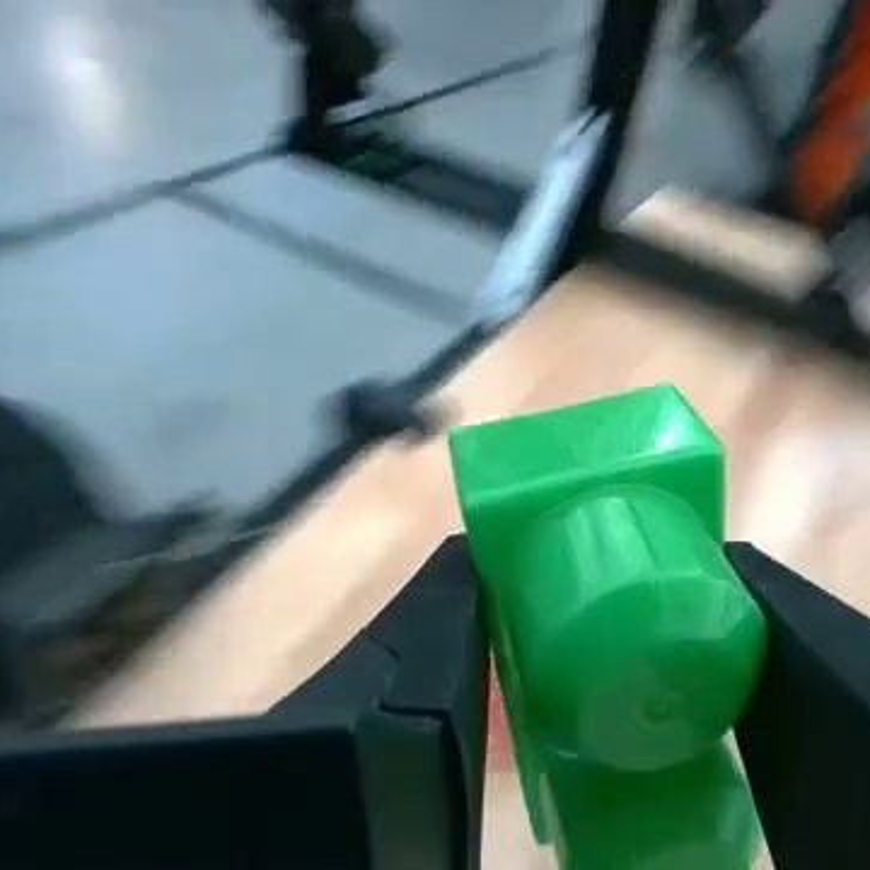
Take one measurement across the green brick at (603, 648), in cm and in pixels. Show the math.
True span ≈ 3.1 cm
Endpoints: (497, 672), (762, 613)
Apparent span = sqrt((762 - 497)^2 + (672 - 613)^2) = 271 px
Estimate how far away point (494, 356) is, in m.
0.487
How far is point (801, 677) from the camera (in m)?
0.077
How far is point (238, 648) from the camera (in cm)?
30.4
